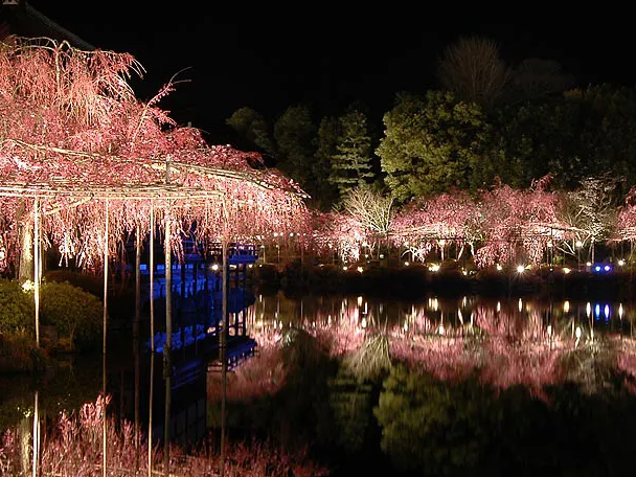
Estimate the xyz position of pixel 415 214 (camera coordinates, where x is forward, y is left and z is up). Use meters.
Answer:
(36.14, -3.92, 0.94)

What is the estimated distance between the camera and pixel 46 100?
47.2 feet

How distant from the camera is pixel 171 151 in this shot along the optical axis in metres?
16.5

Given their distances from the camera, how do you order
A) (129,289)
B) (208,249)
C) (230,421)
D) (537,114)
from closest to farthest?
1. (230,421)
2. (129,289)
3. (208,249)
4. (537,114)

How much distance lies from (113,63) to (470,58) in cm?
3446

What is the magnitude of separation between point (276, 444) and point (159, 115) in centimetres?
861

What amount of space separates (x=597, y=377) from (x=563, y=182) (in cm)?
2357

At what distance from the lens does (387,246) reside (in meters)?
38.1

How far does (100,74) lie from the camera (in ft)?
47.3

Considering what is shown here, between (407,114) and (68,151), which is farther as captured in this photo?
(407,114)

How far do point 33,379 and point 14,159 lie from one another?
3.13 metres

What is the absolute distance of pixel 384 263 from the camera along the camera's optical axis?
35.9m

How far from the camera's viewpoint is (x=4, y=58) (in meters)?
14.3

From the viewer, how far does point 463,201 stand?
35413 mm

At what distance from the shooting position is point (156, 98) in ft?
48.5

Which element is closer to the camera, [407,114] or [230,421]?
[230,421]

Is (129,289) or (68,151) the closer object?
(68,151)

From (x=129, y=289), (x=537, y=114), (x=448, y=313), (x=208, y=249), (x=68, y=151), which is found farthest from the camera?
(x=537, y=114)

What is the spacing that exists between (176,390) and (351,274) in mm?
22374

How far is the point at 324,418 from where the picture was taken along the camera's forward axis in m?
10.3

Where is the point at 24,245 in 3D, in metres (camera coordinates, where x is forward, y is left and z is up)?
(15.91, 5.04, -0.12)

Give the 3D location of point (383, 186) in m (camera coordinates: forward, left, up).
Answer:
(41.56, -3.01, 2.38)

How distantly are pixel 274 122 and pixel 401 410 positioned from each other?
39.9 metres
